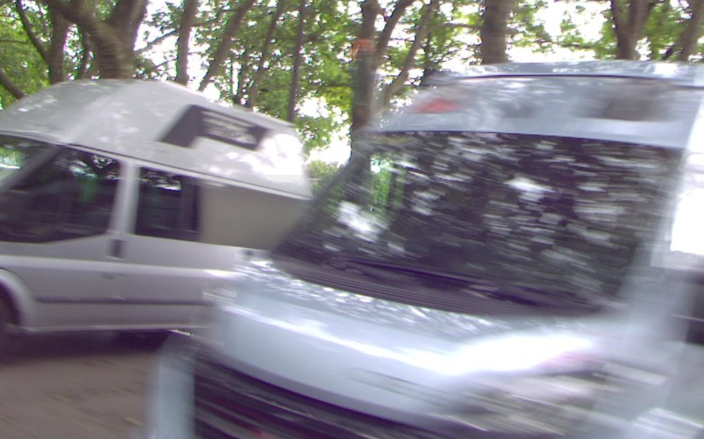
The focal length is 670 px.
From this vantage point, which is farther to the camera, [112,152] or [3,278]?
[112,152]

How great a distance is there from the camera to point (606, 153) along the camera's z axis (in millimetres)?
2744

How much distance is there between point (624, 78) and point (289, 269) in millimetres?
1903

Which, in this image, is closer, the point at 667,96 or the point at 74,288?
the point at 667,96

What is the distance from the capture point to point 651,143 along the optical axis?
9.06 feet

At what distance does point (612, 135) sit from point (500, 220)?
133 cm

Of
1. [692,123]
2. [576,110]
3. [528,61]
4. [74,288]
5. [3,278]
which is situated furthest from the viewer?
[74,288]

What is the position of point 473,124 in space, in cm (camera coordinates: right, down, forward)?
(61, -45, 327)

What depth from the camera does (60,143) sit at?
6048 millimetres

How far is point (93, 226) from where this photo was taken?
6.62 m

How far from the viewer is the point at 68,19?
36.7 feet

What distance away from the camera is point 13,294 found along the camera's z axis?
5.69 metres

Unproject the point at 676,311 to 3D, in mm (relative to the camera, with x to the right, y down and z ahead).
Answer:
(1147, 313, 2250)

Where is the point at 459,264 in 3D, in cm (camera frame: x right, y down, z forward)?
(45, 18, 276)

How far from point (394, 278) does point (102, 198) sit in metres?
5.09

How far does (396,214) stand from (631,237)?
1.38 meters

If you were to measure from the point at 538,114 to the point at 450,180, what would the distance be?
1.44 m

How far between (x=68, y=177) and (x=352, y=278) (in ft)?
18.0

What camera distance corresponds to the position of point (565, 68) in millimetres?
3582

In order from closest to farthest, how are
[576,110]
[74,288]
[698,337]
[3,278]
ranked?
1. [698,337]
2. [576,110]
3. [3,278]
4. [74,288]

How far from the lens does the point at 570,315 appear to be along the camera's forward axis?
2.21m

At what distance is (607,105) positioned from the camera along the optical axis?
2994 millimetres
